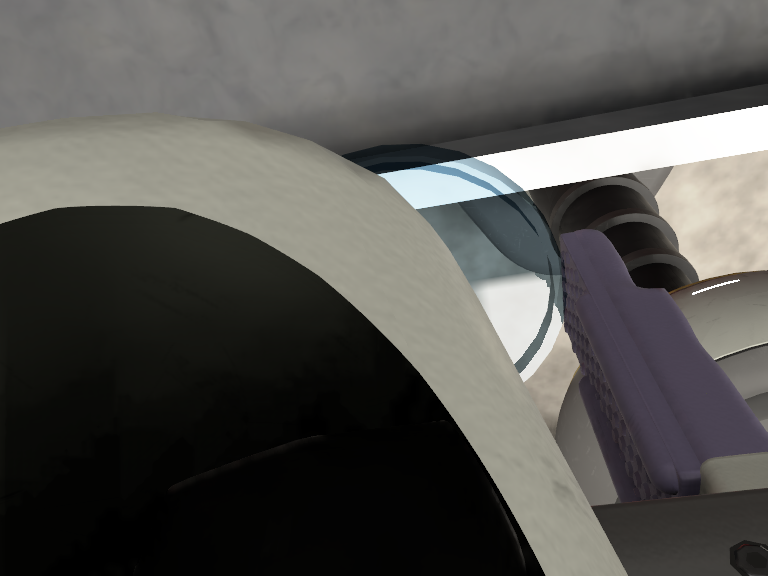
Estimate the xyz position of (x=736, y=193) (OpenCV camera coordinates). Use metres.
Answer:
(0.849, -0.228, 1.448)

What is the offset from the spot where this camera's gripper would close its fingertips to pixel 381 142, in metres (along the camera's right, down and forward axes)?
(-0.008, -0.115, 0.299)

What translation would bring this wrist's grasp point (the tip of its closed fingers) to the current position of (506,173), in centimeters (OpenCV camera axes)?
(7.7, -8.1, 24.7)

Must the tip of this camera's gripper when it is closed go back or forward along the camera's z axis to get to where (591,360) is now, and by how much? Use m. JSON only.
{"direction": "back", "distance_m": 0.030}

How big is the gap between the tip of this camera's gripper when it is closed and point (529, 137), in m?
0.29

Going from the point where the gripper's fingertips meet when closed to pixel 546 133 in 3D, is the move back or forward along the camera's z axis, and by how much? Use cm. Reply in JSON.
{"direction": "forward", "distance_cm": 25.3}

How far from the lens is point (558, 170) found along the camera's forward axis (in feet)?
1.32

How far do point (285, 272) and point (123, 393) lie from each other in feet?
0.05

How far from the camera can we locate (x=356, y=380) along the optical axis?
0.05 metres

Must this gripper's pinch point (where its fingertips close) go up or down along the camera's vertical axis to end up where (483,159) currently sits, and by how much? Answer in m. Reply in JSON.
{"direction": "up", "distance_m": 0.090}

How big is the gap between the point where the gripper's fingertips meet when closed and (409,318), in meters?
0.14

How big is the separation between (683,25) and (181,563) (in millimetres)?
468

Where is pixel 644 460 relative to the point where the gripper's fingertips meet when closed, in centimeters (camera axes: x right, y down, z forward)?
(3.2, 2.1, -7.0)

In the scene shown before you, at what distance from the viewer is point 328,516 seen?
4.9 centimetres

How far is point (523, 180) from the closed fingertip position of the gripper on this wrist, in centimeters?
27.6

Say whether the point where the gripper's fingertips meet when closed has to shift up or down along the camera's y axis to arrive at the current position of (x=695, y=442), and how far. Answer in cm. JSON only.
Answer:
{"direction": "down", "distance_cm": 1.8}

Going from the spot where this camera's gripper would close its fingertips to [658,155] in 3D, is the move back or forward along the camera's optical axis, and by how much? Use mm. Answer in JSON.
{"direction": "forward", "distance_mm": 238}

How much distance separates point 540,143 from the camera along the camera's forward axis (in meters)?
0.40

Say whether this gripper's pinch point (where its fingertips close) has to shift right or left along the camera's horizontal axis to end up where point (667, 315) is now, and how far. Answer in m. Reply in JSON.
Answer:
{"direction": "right", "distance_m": 0.046}

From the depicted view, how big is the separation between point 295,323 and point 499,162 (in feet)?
1.25
